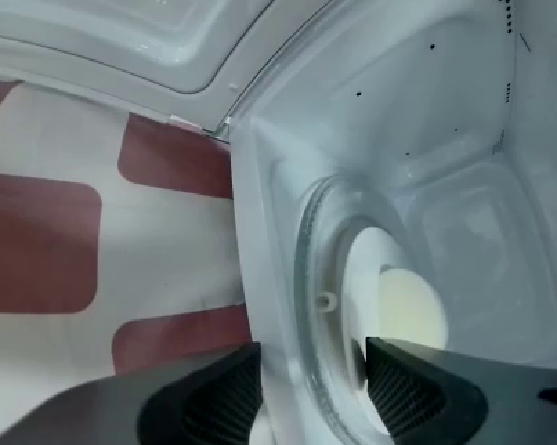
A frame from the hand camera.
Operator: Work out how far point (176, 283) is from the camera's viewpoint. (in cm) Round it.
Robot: Maybe 11 cm.
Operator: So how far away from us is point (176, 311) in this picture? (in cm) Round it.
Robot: I'd say 11 cm.
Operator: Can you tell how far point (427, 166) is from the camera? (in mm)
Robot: It's roughly 230 mm from the lens.
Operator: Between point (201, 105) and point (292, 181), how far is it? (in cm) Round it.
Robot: 8 cm
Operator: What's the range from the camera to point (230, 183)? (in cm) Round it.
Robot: The camera is 16 cm from point (230, 183).
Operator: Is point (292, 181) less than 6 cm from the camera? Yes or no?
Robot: no
